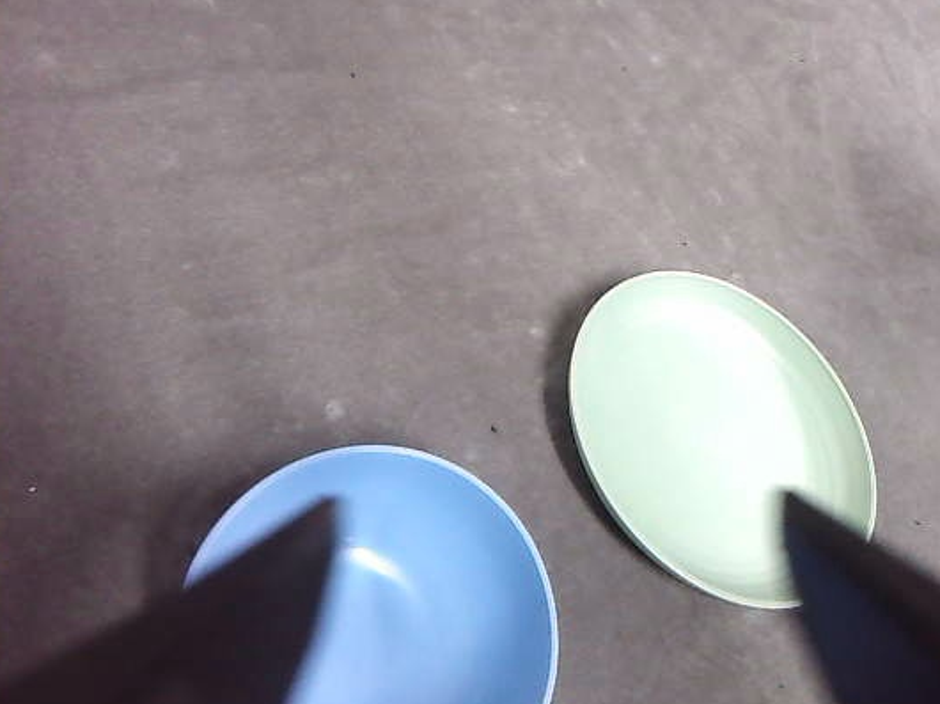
Estimate the sideways and vertical offset of the blue bowl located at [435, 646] from the gripper's line of sight. Give it in centimetres. Left 5.3 centimetres and down 17.2 centimetres.
How much lateral travel brings the tool tip in line with the green plate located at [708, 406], in centimetres? Right 8.5 centimetres.
Approach-axis distance from fingertips to the blue bowl, please. Give it in centimetres. 16.0 centimetres.
Advance the TCP 60 centimetres along its approach direction: would it remain short of the green plate? No.
